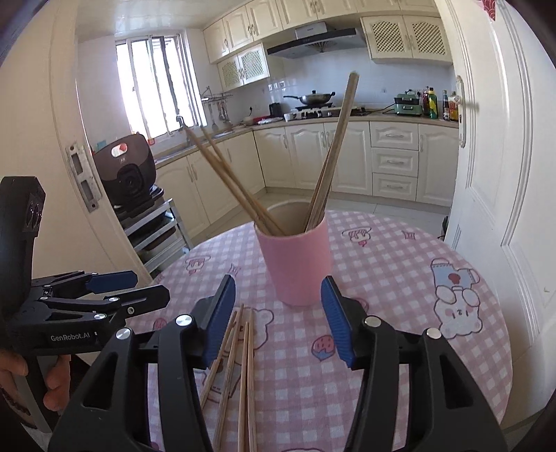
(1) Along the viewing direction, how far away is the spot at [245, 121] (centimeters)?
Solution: 253.5 cm
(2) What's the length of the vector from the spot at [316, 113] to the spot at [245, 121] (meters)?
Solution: 1.128 m
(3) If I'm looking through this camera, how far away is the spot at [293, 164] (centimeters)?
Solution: 206.9 cm
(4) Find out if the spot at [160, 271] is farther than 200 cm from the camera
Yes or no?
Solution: no
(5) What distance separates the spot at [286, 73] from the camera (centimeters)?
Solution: 201.5 cm
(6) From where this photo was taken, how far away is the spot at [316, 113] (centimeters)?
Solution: 178.6 cm
